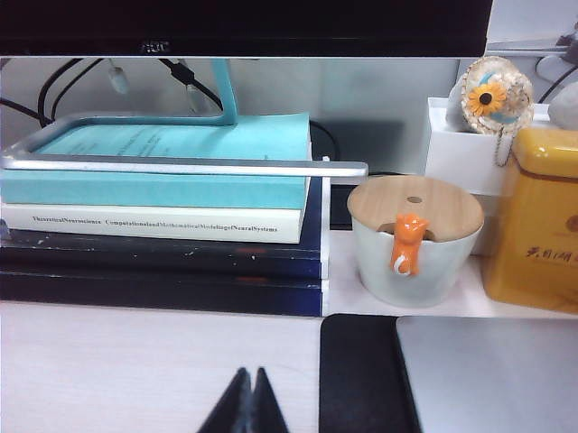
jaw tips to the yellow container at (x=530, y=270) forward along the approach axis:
195mm.
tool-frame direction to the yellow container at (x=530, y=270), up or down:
Down.
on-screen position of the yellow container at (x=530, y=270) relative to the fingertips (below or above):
Above.
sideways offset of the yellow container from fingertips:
Right by 190mm.
